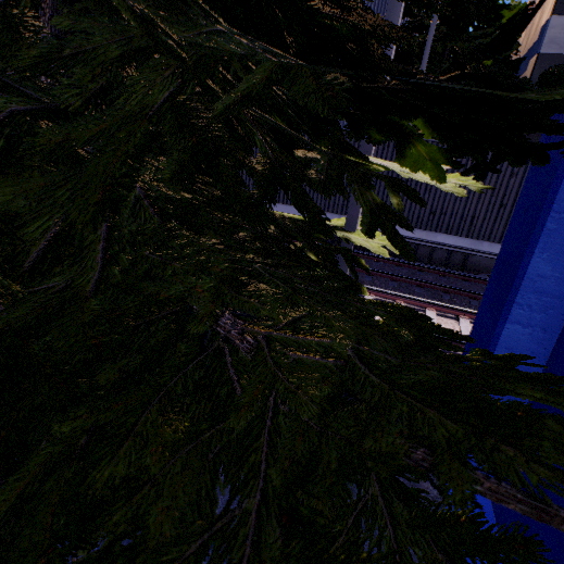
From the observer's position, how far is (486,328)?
147 inches

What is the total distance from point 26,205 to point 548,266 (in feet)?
12.6

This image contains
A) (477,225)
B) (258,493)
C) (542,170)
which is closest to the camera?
(258,493)

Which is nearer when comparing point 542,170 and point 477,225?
point 542,170

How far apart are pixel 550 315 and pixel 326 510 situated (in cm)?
325

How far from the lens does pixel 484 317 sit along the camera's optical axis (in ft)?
12.8

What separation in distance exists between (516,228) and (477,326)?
3.92ft

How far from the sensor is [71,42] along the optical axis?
1.30m

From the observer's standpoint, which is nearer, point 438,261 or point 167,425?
point 167,425

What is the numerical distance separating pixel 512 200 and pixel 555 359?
7.60 metres

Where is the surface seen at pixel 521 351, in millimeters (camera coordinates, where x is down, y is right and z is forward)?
(693, 2353, 3340)

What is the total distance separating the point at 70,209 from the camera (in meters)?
0.84

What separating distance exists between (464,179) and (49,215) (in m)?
3.66

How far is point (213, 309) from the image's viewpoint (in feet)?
4.19

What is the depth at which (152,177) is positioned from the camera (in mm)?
2379

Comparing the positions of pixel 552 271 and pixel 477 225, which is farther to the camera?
pixel 477 225

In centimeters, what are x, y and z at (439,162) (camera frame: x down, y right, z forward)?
(-103, 137, 303)

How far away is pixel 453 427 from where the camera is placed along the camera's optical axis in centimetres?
75

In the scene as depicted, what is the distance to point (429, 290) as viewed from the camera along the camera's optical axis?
411 inches

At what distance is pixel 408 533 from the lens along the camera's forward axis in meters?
0.89

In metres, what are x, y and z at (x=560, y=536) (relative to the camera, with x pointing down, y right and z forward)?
(1.85, 2.03, 2.40)

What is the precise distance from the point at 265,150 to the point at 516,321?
2.83m

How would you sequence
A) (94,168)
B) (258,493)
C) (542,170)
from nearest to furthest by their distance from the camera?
(258,493), (94,168), (542,170)
